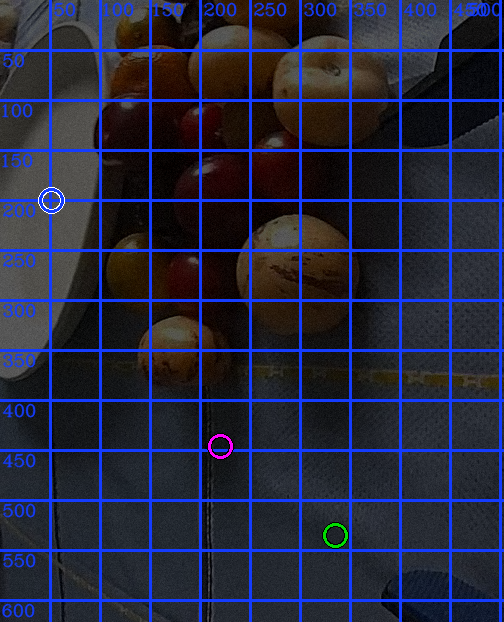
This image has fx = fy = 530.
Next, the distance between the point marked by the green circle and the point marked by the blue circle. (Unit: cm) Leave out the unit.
30.2
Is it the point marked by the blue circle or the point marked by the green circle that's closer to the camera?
point marked by the green circle
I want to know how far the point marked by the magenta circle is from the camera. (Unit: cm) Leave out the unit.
23.5
